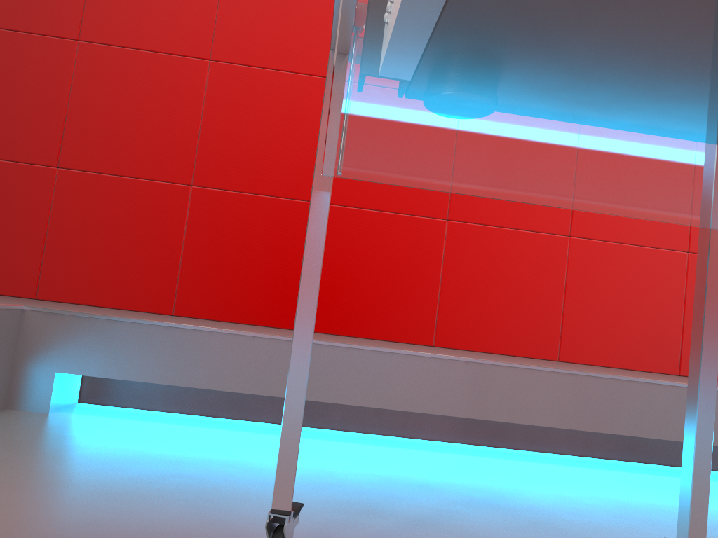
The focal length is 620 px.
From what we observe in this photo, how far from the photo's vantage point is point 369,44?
37 cm

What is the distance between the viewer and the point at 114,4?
2403 mm

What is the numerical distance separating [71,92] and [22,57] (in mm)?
226

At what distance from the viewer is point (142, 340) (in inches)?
60.7

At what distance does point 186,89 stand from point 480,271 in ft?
4.41

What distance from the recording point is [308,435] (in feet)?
5.36

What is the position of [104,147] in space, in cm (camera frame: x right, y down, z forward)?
(-97, -46, 236)

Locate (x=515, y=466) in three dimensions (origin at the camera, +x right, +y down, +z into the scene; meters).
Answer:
(0.39, 0.49, 1.55)

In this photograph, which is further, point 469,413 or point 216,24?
point 216,24

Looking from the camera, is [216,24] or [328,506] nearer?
[328,506]

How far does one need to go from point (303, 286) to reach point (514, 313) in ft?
5.96

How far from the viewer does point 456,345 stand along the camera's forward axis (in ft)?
7.92

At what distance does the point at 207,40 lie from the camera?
2.42 metres

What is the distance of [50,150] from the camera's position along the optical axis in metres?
2.34

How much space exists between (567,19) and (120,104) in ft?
7.71

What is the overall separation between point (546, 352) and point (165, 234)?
1544 mm

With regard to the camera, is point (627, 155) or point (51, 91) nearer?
point (627, 155)

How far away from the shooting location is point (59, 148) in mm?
2346

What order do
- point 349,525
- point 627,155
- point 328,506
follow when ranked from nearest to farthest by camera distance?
point 627,155
point 349,525
point 328,506

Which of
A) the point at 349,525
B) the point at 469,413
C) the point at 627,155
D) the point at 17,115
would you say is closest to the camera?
the point at 627,155

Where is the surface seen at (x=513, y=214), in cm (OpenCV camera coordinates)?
(62, -22, 247)

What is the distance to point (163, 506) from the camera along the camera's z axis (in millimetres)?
939

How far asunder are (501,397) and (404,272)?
0.89 m
